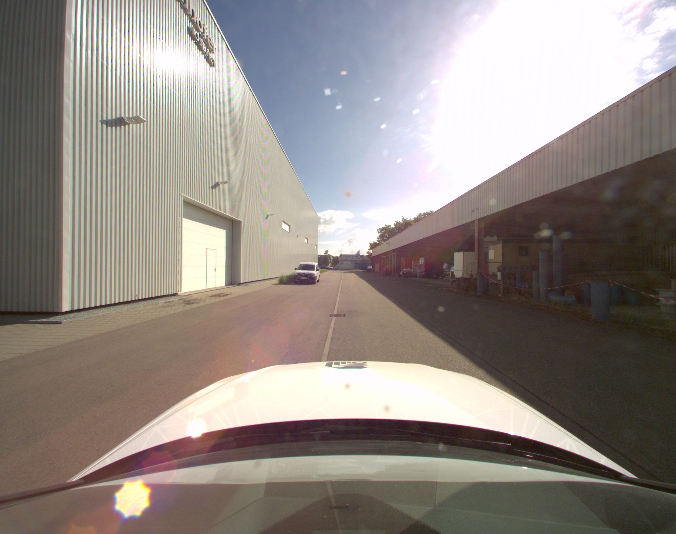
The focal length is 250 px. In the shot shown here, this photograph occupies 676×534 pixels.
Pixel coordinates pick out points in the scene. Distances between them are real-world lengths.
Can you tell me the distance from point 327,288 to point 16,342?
13.6 m

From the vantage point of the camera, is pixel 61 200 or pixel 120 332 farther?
pixel 61 200

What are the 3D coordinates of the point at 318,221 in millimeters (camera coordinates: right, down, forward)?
(-6445, -11575, 66812)

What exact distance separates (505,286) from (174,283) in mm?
14461

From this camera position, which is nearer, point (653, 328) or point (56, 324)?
point (653, 328)

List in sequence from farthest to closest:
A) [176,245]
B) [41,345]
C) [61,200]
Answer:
[176,245] > [61,200] > [41,345]

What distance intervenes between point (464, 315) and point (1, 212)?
41.4ft

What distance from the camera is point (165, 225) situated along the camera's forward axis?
33.1 feet

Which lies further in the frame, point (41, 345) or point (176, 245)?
point (176, 245)

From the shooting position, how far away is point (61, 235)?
6.46m

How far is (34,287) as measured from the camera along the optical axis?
21.3 ft

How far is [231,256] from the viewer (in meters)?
17.4

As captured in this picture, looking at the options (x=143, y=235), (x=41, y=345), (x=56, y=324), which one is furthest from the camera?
(x=143, y=235)

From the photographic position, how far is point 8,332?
522 cm

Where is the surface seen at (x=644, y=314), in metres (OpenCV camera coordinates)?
(8.12, 1.31, 6.81)

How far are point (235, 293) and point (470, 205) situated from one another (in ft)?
44.8

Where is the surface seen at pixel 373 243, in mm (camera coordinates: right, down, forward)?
(9382, -6667, 77397)

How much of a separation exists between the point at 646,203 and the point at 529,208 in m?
6.61

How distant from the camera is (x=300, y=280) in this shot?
20.1 metres

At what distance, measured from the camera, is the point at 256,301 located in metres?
10.5

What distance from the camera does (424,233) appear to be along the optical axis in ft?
74.3

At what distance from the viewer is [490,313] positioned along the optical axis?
7545 mm

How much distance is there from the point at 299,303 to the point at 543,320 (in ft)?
25.8
